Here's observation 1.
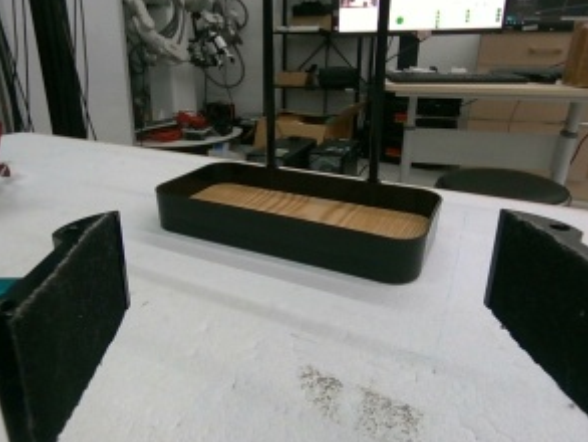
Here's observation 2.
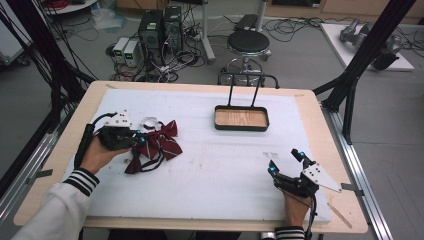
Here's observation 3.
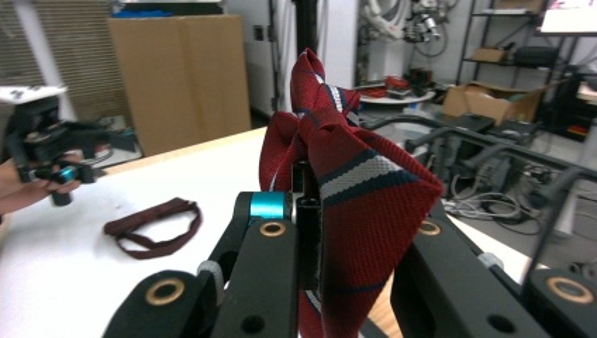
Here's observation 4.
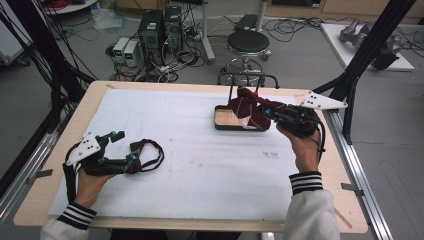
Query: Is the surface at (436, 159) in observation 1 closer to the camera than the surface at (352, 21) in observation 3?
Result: yes
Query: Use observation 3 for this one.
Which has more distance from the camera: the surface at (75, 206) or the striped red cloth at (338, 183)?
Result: the surface at (75, 206)
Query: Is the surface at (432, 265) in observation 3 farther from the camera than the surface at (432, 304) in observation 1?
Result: no
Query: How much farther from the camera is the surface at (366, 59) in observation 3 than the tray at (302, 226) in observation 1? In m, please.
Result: 2.79 meters
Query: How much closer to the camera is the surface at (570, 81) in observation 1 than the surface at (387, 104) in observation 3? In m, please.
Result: 1.54 meters
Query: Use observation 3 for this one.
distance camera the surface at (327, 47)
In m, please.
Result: 2.32 meters
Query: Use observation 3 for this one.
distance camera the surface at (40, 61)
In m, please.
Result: 1.81 meters
